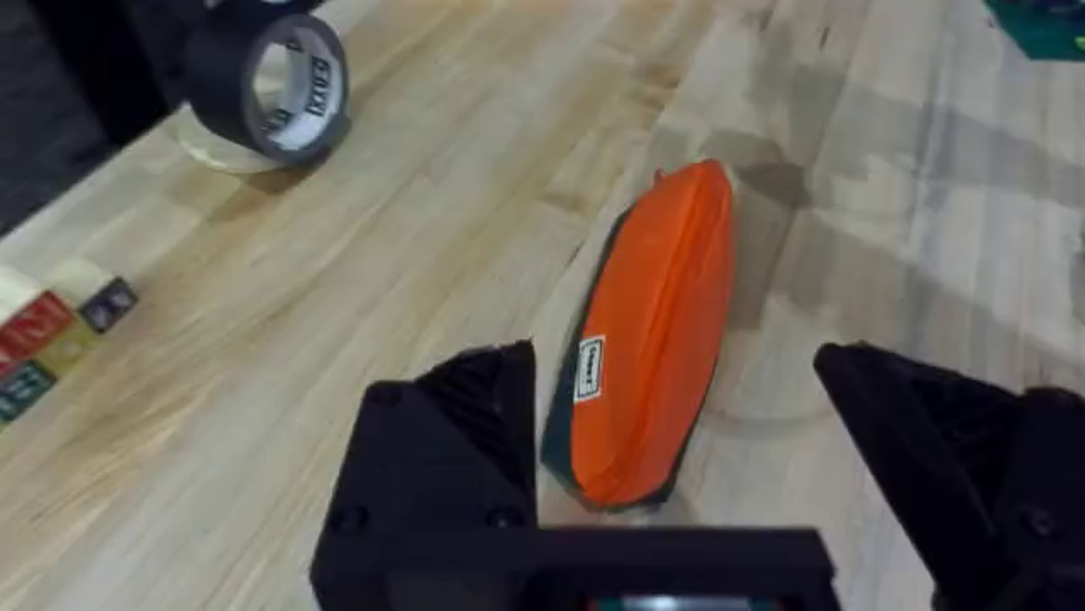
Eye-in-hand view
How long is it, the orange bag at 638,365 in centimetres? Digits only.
21.7
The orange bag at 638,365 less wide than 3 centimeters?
Nope.
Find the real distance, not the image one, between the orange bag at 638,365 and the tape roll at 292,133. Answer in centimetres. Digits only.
29.9
